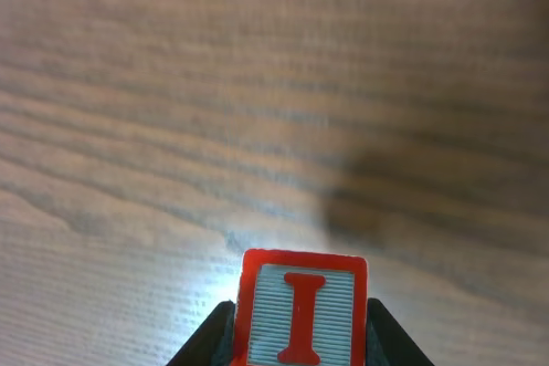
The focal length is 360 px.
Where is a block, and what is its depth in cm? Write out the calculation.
Location: (301, 305)
Edge pixels: (236, 314), (365, 327)
Size in the image = √((365 − 236)² + (327 − 314)²) = 130 px
Real size ≈ 2.9 cm
Distance from the camera = focal length × real size / size in the image = 360 × 2.9 / 130 = 8.0 cm
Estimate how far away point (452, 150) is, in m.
0.133
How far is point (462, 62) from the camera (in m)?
0.131
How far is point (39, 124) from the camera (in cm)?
17.4
